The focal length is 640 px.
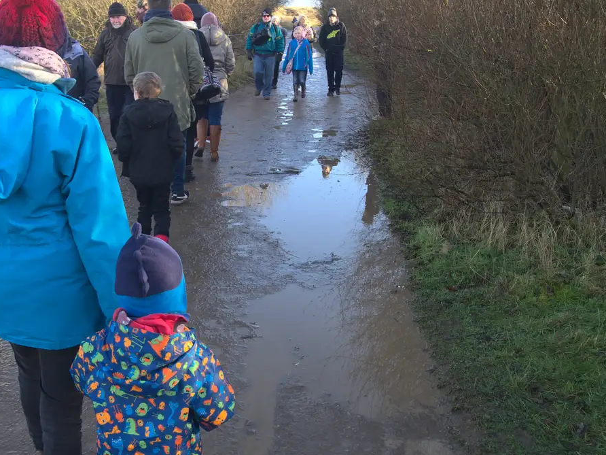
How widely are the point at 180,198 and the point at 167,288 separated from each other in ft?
17.3

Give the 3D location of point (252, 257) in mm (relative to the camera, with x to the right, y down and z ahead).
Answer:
(-474, 276, 5895)

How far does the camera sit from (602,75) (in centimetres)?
509

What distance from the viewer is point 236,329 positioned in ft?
15.1

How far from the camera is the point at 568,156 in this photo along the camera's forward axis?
18.3 ft

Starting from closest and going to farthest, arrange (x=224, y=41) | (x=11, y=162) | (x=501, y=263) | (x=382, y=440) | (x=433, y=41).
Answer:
1. (x=11, y=162)
2. (x=382, y=440)
3. (x=501, y=263)
4. (x=433, y=41)
5. (x=224, y=41)

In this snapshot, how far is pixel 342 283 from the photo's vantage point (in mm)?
5465

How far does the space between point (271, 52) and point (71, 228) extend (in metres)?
12.6

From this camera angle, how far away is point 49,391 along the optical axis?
231 centimetres

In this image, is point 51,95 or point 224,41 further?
point 224,41

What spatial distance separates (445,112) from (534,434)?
4.06 meters

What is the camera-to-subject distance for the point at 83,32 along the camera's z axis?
16.3 meters

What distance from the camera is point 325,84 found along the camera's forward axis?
59.7 ft

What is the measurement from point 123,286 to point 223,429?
5.75 ft

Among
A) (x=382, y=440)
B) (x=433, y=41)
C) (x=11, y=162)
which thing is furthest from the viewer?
(x=433, y=41)

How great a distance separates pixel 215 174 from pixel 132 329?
6.68 metres

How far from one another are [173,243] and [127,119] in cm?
127

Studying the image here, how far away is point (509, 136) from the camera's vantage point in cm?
596

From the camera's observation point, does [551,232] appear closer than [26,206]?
No

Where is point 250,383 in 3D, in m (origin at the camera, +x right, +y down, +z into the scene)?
(-0.33, 0.96, 3.94)

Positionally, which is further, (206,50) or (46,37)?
(206,50)

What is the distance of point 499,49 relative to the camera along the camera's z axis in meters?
5.86

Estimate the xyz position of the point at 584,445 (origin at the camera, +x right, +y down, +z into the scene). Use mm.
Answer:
(1378, 1074, 3255)
